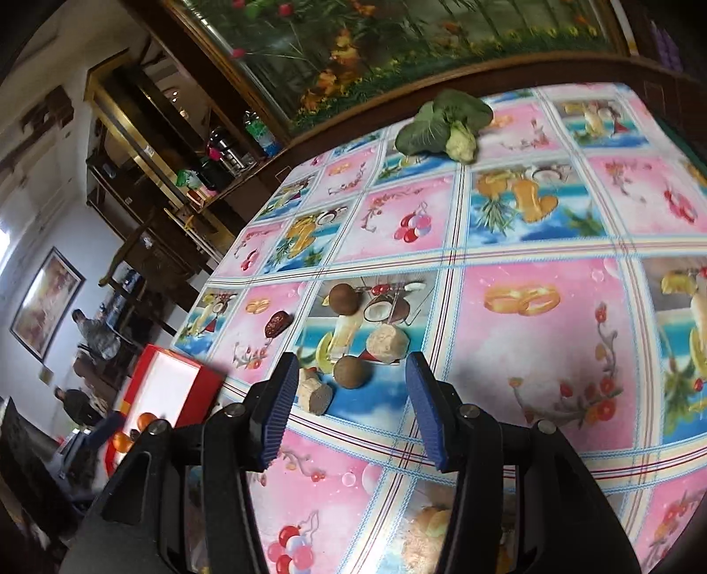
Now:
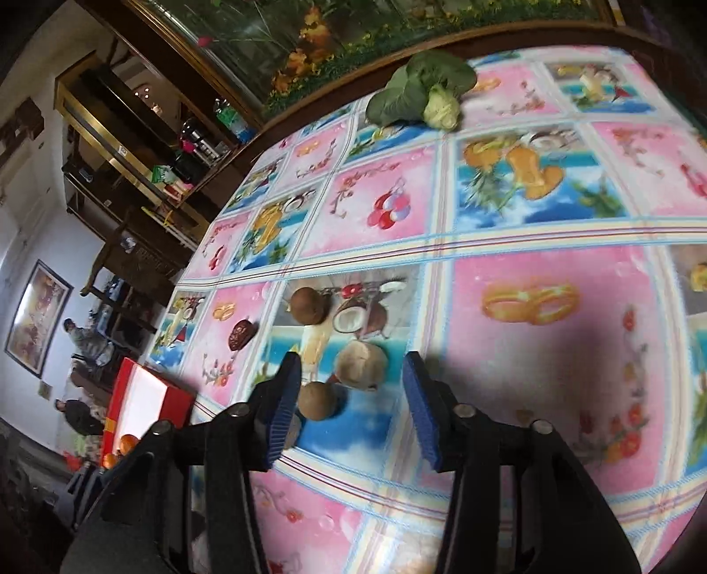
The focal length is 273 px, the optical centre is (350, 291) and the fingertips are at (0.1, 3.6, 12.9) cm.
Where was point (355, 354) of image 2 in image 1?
[382, 335]
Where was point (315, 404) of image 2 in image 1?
[347, 374]
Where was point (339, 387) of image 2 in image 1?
[367, 362]
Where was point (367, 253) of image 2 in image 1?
[394, 260]
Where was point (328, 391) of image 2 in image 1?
[359, 365]
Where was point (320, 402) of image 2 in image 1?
[351, 373]
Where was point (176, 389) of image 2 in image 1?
[206, 371]
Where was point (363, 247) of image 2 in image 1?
[390, 255]
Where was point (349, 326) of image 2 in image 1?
[377, 317]
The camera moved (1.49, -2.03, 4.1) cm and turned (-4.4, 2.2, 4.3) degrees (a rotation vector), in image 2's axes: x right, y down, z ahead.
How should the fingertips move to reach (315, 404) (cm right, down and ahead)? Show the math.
In image 1: (347, 374)
Lens distortion: too large to triangulate
Estimated depth ≈ 13.5 cm
Right of the camera ≈ -1.9 cm
Down from the camera ≈ 6.0 cm
From the fingertips = (right, down, depth) − fingertips = (-1.9, 6.0, 13.5) − (0.1, 3.6, 12.9) = (-2.0, 2.4, 0.6) cm
Would the fingertips close on that exact spot? no
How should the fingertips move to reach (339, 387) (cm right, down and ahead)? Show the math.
In image 1: (367, 362)
Lens distortion: small
Corrected for the turn = (367, 362) rotated by (4.4, -2.2, -4.3) degrees = (361, 339)
Shift in y = 339 − 387 = -48 px
Pixels from centre = 339 − 291 = 48 px
Depth = (focal length × move down − pixels from centre × move ahead) ÷ shift = (273 × (-2.03) − 48 × 4.1) ÷ (-48) = (-554.19 − 196.8) ÷ (-48) = -750.99 ÷ (-48) = 15.6 cm
Right of the camera ≈ -0.7 cm
Down from the camera ≈ 5.7 cm
From the fingertips = (right, down, depth) − fingertips = (-0.7, 5.7, 15.6) − (0.1, 3.6, 12.9) = (-0.8, 2.1, 2.7) cm
Would the fingertips close on that exact spot? no
